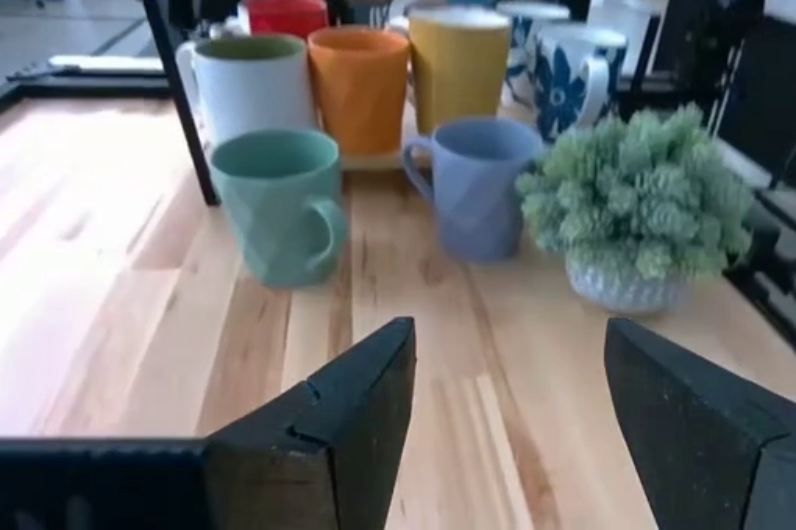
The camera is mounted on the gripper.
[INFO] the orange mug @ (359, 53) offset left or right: Left by 0.104 m.
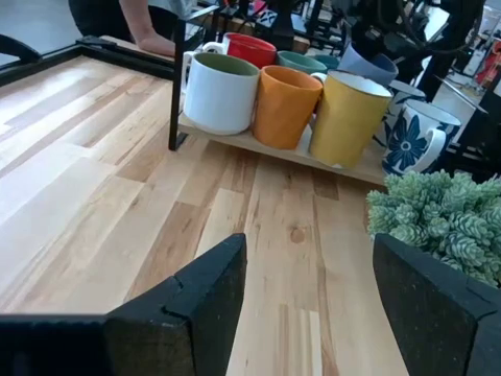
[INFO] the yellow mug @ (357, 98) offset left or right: Right by 0.085 m.
